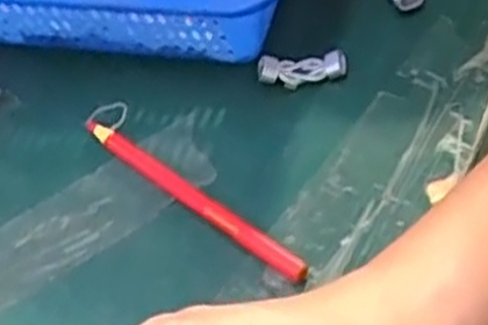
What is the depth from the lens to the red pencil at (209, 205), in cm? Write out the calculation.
Edge pixels: (85, 124), (306, 277)
Real size parallel to the image plane ≈ 12.4 cm
Apparent size = sqrt((306 - 85)^2 + (277 - 124)^2) = 269 px
Focal length ≈ 830 px
Distance from the camera = focal length * real size / apparent size = 830 * 12.4 / 269 = 38.3 cm
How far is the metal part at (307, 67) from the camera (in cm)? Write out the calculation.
Edge pixels: (257, 74), (347, 66)
Real size parallel to the image plane ≈ 4.7 cm
Apparent size = sqrt((347 - 257)^2 + (74 - 66)^2) = 90 px
Distance from the camera = focal length * real size / apparent size = 830 * 4.7 / 90 = 43.3 cm
